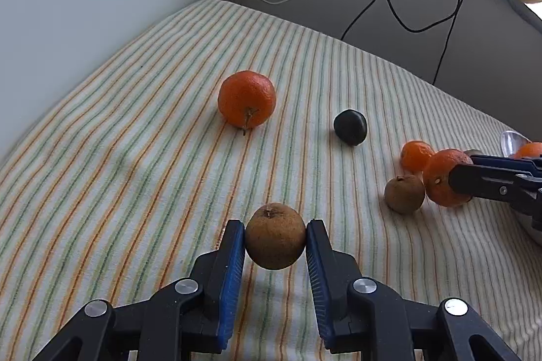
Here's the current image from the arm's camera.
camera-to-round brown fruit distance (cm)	11
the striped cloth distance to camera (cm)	13
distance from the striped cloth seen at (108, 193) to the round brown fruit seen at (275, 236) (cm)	9
